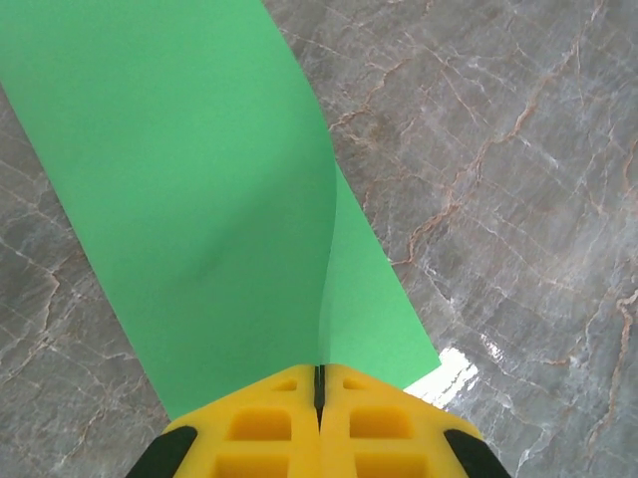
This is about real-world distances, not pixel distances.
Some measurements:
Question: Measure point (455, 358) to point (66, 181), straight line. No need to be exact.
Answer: 158 millimeters.

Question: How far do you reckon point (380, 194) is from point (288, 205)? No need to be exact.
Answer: 37 millimeters.

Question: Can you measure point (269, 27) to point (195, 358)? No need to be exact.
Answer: 129 millimeters.

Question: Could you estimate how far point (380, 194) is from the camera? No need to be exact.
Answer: 155 millimeters.

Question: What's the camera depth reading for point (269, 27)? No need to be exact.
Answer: 154 millimeters.

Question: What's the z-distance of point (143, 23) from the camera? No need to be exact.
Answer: 144 millimeters.

